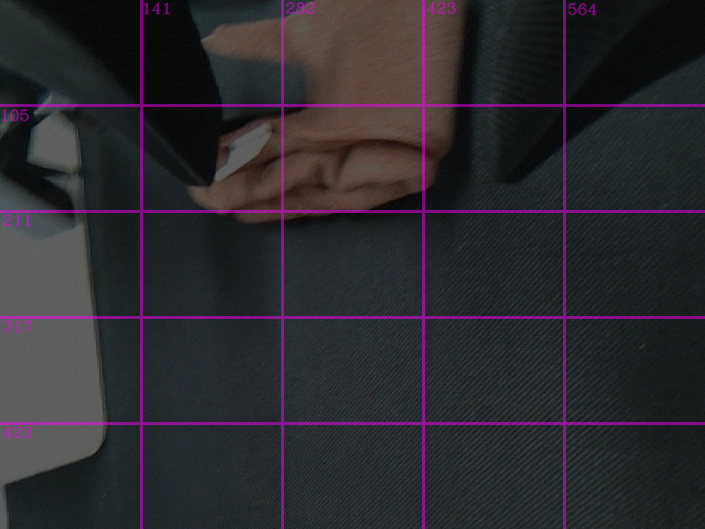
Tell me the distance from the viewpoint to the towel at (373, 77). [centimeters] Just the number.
21.7
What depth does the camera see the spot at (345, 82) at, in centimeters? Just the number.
22.6
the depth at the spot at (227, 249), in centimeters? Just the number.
34.6
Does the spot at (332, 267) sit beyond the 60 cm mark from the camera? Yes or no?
No.
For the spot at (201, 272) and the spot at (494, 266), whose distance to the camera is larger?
spot at (201, 272)
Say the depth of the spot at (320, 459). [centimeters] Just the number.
30.3
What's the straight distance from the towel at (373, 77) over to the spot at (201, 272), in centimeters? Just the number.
19.8
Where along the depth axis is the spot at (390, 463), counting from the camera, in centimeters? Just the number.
27.1
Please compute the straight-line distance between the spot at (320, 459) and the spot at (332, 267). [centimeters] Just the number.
10.7
